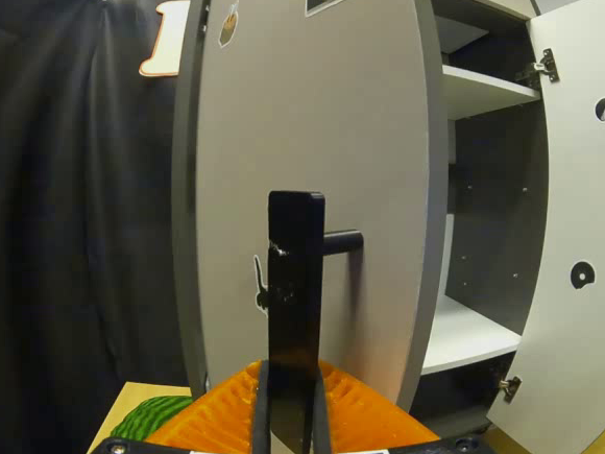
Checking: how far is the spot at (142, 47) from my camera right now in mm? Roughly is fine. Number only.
726
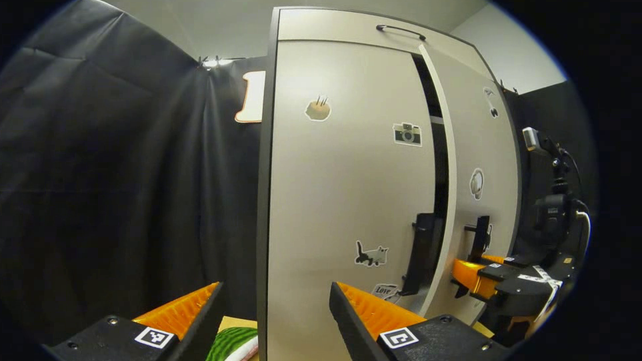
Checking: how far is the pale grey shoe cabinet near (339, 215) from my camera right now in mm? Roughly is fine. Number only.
281
